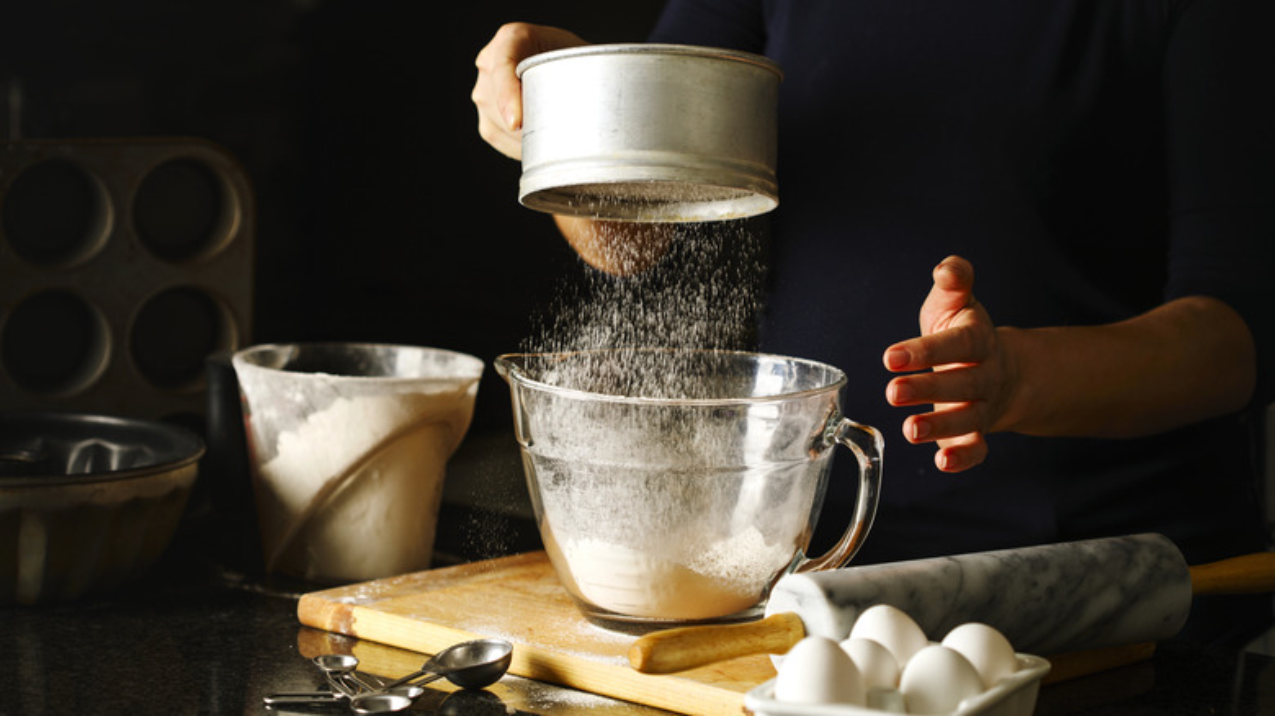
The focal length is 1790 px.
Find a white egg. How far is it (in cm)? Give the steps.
Pixel: (819, 674)
Opposite edges: (780, 667), (862, 682)
Size in the image = √((862 − 780)² + (682 − 667)²) = 83 px
Real size ≈ 3.9 cm
Distance from the camera = focal length × real size ÷ size in the image = 1790 × 3.9 ÷ 83 = 84.1 cm
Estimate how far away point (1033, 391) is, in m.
1.207
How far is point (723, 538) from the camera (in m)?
1.085
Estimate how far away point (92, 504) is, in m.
1.160
